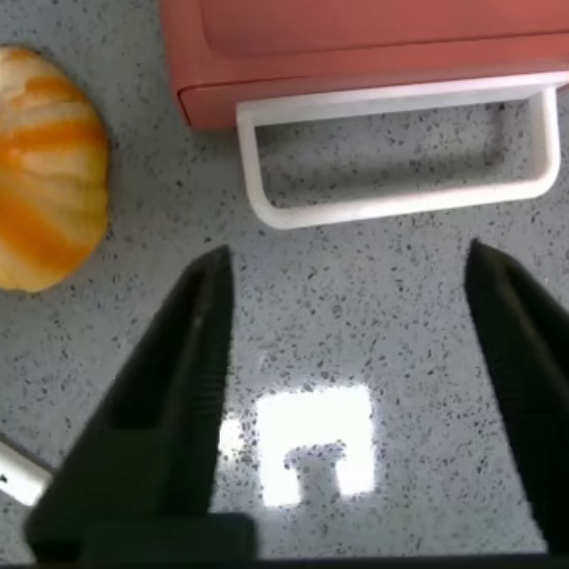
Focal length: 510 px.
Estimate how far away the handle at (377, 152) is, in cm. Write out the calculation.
Real size ≈ 14.8 cm
Endpoints: (243, 167), (558, 134)
Size in pixels = √((558 − 243)² + (167 − 134)²) = 317 px
Depth = focal length × real size ÷ size in pixels = 510 × 14.8 ÷ 317 = 23.8 cm
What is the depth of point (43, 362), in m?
0.256
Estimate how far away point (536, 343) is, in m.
0.094
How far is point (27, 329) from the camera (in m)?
0.254
